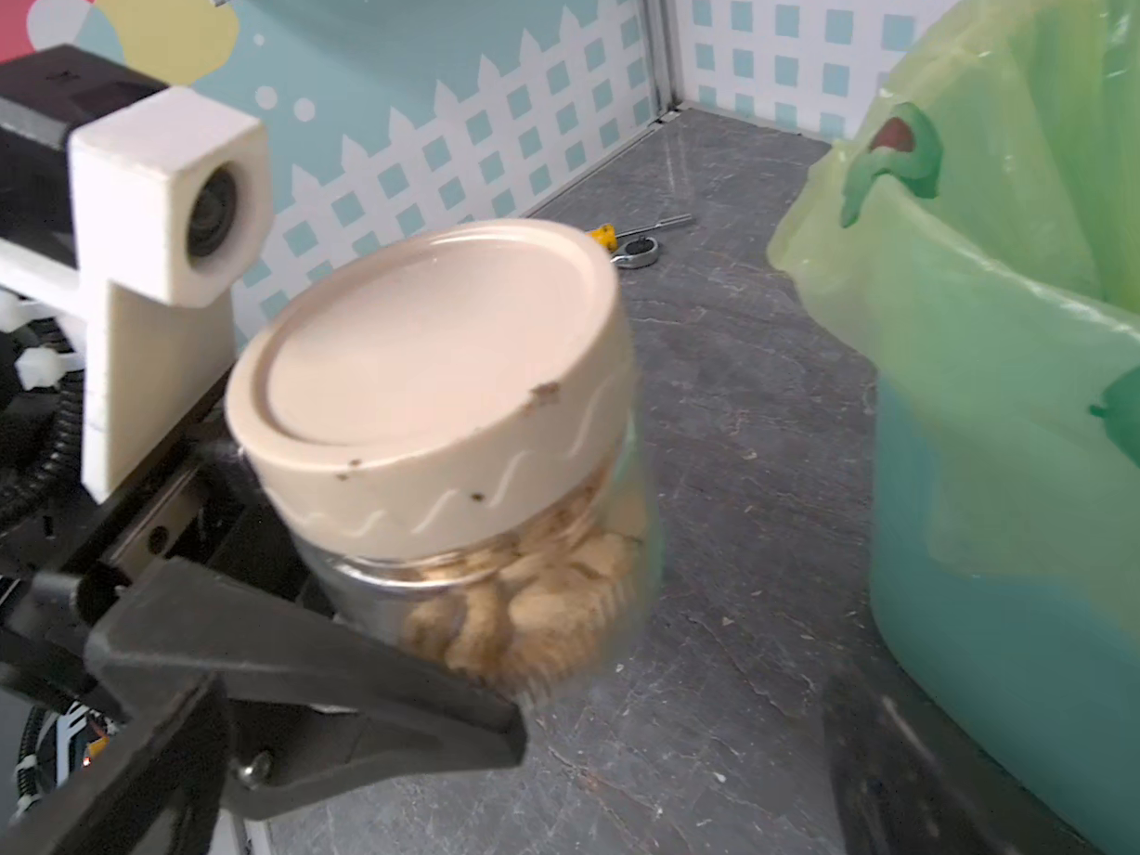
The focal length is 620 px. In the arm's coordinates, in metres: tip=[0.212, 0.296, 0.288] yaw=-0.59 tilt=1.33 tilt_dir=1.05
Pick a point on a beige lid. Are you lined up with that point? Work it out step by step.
Beige lid: at (424, 350)
Where the gripper would land, going straight down: below the image
Error right in the image ≈ -0.010 m
Error up in the image ≈ 0.055 m
Image right, in the arm's axes = (cos(yaw), sin(yaw)) = (cos(-0.59), sin(-0.59)) = (0.831, -0.556)
Image up, in the arm's axes = (-sin(yaw), cos(yaw)) = (0.556, 0.831)
Move = error right × image right + error up × image up = -0.010 × (0.831, -0.556) + 0.055 × (0.556, 0.831) = (0.022, 0.051) m
Goal = tip + move = (0.212, 0.296) + (0.022, 0.051) = (0.234, 0.347) m
Distance to move = √(0.022² + 0.051²) = 0.056 m
Lined up (within 0.02 m)? 0.056 ≥ 0.02, so no
